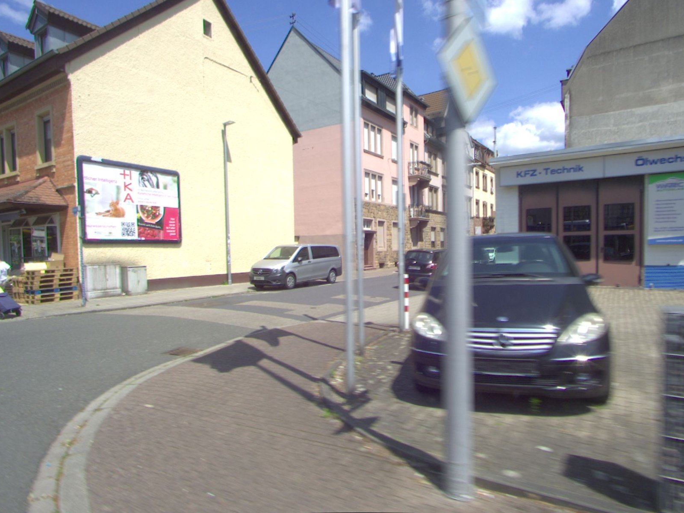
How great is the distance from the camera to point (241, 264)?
20.5 meters

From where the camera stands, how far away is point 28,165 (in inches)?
656

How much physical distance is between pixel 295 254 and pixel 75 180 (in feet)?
27.0

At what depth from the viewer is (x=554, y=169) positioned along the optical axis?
12.8 m

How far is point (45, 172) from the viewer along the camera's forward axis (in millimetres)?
15860

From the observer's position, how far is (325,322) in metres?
9.11

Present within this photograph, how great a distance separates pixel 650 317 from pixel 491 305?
6.43 m

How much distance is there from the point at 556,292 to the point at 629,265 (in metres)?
10.5

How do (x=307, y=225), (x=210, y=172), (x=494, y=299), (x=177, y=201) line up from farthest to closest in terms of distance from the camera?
(x=307, y=225)
(x=210, y=172)
(x=177, y=201)
(x=494, y=299)

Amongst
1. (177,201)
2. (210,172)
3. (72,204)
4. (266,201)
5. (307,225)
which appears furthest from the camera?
(307,225)

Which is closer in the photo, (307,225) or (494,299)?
(494,299)

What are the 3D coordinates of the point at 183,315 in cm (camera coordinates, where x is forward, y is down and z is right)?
(1085, 144, -402)

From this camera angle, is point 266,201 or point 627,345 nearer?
point 627,345

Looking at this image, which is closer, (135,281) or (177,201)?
(135,281)

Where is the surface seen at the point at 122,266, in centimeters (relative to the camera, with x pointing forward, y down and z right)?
(1537, 34, -786)

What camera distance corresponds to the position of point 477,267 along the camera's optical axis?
88.7 inches

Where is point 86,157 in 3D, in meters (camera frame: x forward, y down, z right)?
(14.58, -3.19, -8.59)

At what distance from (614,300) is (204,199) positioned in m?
15.8

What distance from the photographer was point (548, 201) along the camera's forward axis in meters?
13.1

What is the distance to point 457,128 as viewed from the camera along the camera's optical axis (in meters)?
2.29

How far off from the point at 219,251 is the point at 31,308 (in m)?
7.77

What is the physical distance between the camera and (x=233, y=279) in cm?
2002

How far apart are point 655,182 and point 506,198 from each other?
4.09 metres
